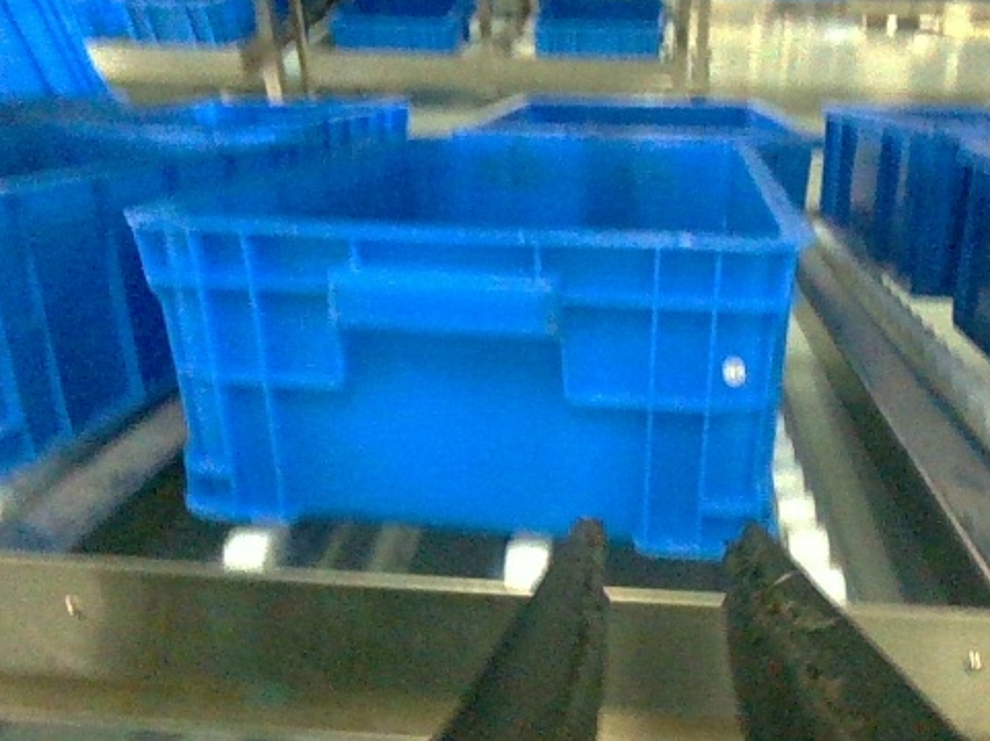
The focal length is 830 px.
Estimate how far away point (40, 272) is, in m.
0.487
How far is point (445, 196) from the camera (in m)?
0.793
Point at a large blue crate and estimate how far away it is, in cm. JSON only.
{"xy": [490, 332], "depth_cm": 36.3}
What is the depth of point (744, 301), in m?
0.358
